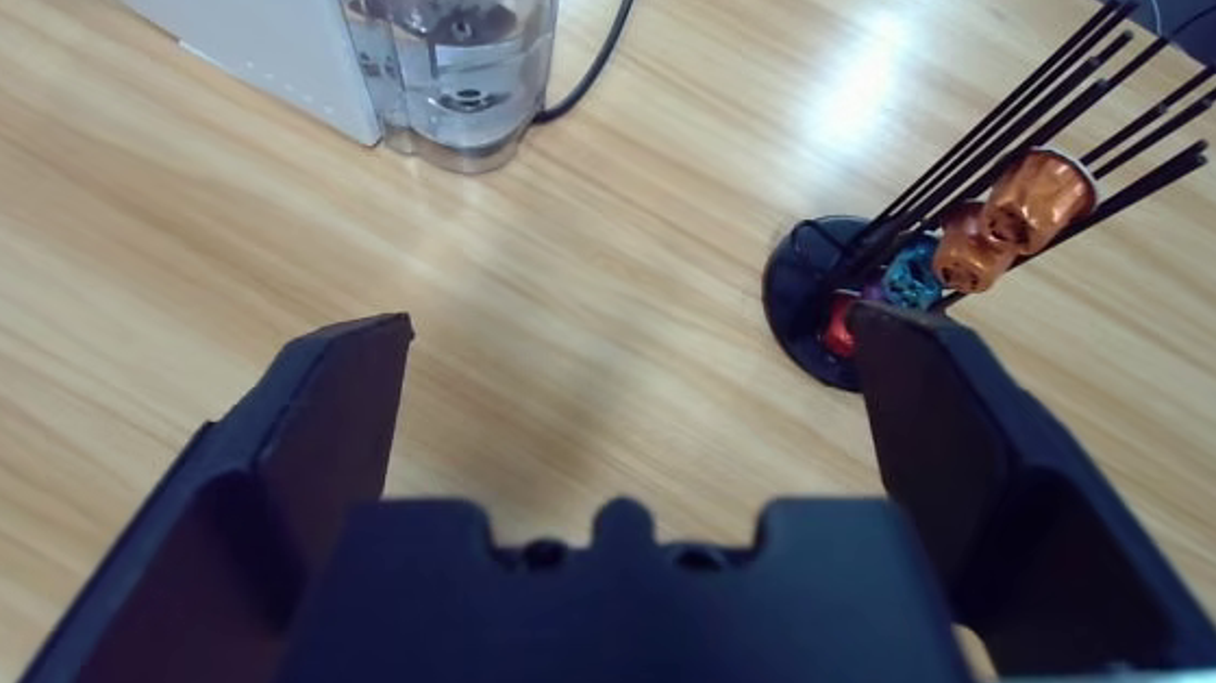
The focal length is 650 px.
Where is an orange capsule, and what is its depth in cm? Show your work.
Pixel: (1045, 192)
Endpoints: (1008, 172), (1063, 228)
Apparent size = sqrt((1063 - 1008)**2 + (228 - 172)**2) = 78 px
Real size ~ 2.7 cm
Distance = focal length * real size / apparent size = 650 * 2.7 / 78 = 22.5 cm
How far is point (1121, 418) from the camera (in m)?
0.398
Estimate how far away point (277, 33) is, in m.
0.297
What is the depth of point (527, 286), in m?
0.356
